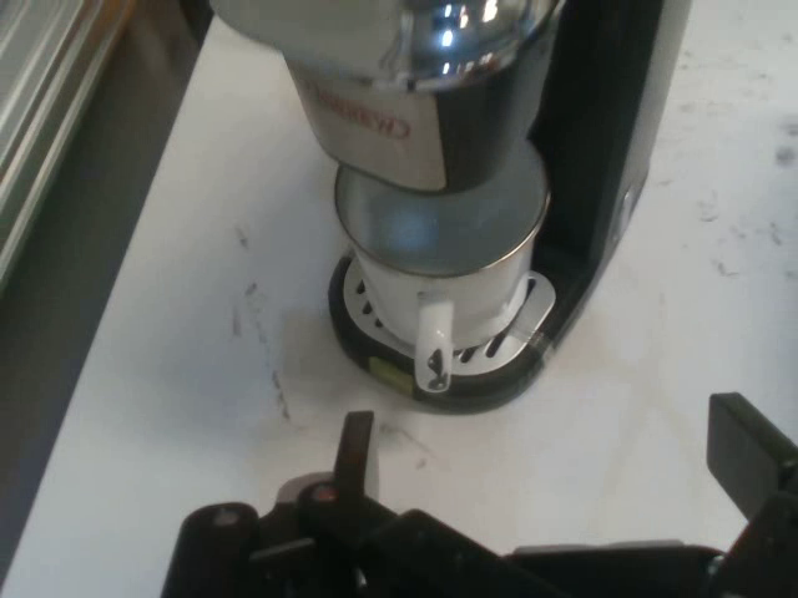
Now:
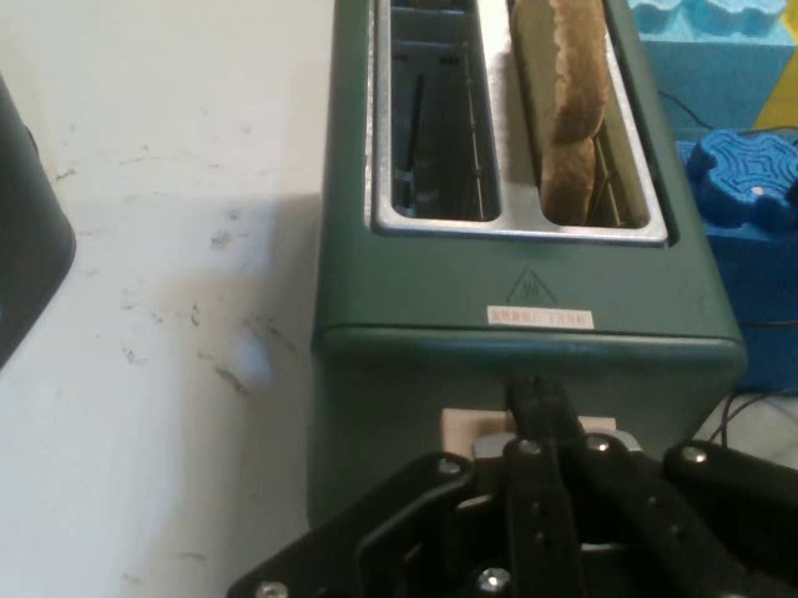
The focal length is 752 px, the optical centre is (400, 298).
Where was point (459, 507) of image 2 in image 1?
moved
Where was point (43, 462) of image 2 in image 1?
[662, 359]
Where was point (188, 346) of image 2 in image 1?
[775, 264]
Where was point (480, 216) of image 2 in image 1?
out of view
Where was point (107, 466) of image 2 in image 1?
[723, 371]
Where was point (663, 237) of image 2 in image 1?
out of view
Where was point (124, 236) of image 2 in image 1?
[687, 146]
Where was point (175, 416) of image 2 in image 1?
[777, 332]
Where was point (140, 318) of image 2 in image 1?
[721, 231]
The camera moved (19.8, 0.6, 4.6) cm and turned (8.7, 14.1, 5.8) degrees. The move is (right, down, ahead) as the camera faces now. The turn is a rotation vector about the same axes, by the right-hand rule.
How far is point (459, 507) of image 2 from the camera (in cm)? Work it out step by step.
In image 1: it moved, so can't triangulate
Depth by eye ~ 13.2 cm
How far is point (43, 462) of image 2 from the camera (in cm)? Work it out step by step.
In image 1: (662, 359)
Lens distortion: small
Corrected for the turn = (662, 359) rotated by (-8.7, -14.1, -5.8) degrees = (481, 453)
Disparity in x = 481 - 43 = 438 px
Pixels from centre = 481 - 400 = 81 px
Depth = (focal length * move right - pixels from centre * move ahead) / disparity = (752 * 19.8 - 81 * 4.6) / 438 = (14889.6 - 372.6) / 438 = 14517 / 438 = 33.1 cm
